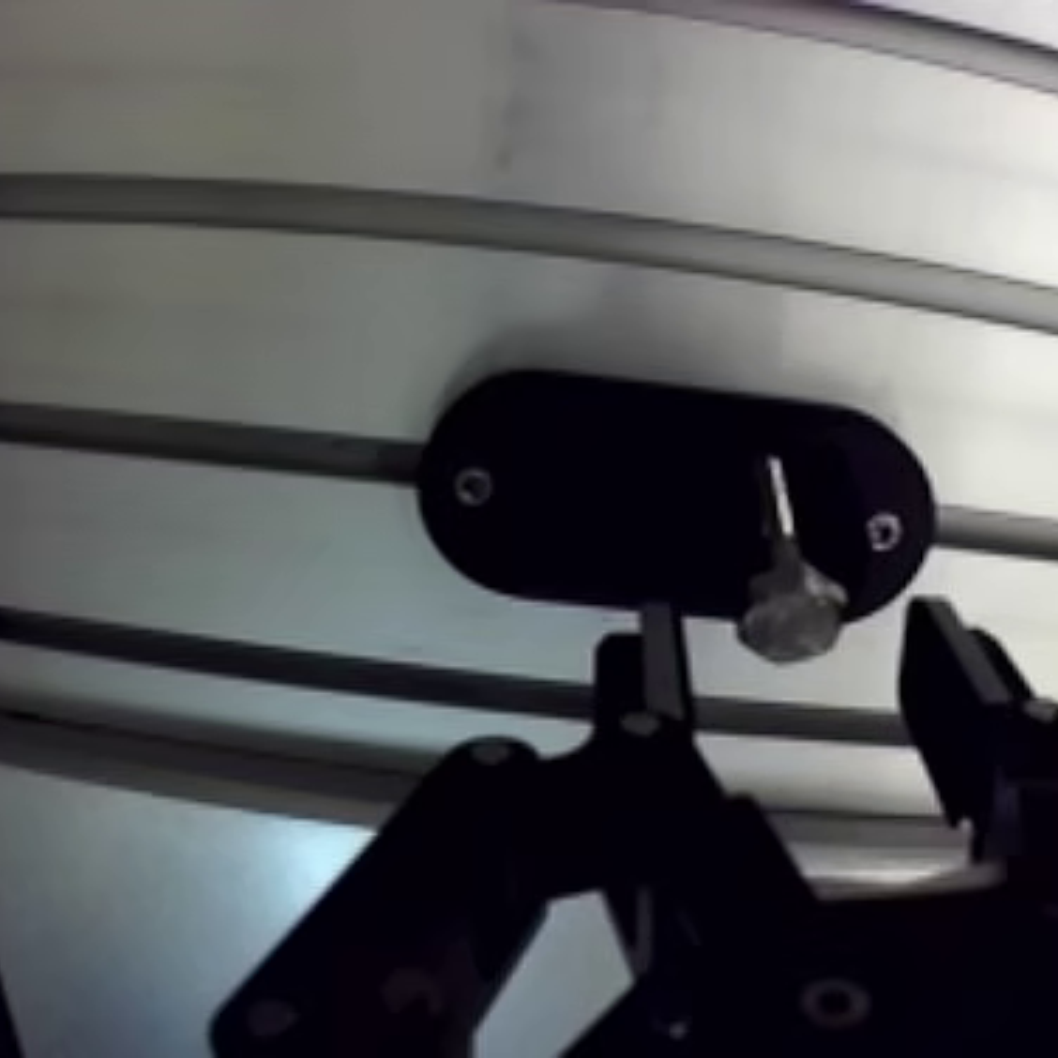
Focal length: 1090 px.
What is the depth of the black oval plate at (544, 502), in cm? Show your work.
Real size ≈ 10.4 cm
Edges: (418, 472), (935, 526)
Apparent size = sqrt((935 - 418)^2 + (526 - 472)^2) = 520 px
Distance from the camera = focal length * real size / apparent size = 1090 * 10.4 / 520 = 21.8 cm
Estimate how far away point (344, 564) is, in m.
0.224
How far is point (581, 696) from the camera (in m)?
0.241
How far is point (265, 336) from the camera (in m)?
0.207
